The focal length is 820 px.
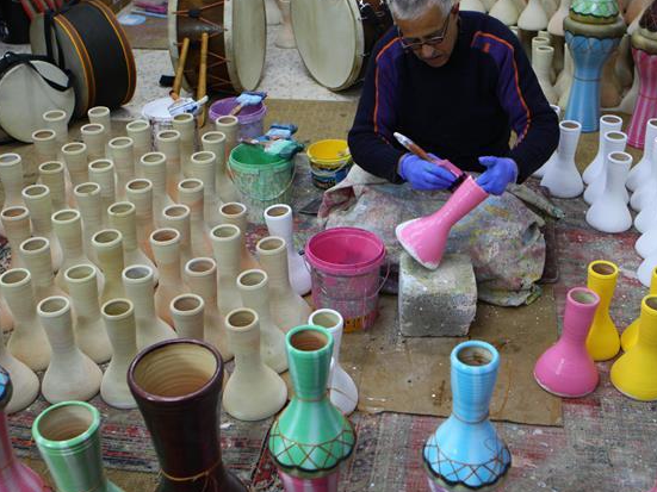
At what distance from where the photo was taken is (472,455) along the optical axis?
1.49 metres

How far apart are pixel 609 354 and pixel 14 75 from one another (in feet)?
9.39

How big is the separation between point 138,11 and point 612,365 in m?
4.54

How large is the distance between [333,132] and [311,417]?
8.52 ft

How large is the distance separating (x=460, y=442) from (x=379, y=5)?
313cm

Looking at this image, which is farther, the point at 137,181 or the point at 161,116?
the point at 161,116

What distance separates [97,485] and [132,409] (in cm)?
52

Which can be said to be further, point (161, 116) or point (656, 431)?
point (161, 116)

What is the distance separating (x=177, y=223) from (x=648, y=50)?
2342mm

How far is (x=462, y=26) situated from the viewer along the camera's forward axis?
2.59 meters

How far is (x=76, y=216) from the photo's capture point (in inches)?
97.9

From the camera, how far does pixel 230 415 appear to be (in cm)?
222

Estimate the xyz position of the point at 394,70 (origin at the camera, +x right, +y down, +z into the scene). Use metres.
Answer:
(0.21, -0.57, 2.64)

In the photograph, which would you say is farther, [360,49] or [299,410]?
[360,49]

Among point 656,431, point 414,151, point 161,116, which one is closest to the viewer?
point 656,431

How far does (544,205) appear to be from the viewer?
290 centimetres

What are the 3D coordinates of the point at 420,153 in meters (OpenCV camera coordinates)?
(0.29, -0.29, 2.57)

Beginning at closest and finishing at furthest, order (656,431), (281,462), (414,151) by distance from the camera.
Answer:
(281,462) < (656,431) < (414,151)

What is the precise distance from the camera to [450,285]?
2.44 metres

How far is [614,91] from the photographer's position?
417 centimetres

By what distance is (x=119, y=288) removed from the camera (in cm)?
247

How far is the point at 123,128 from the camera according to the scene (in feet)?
13.4

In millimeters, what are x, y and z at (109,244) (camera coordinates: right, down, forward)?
(-619, -3, 2354)
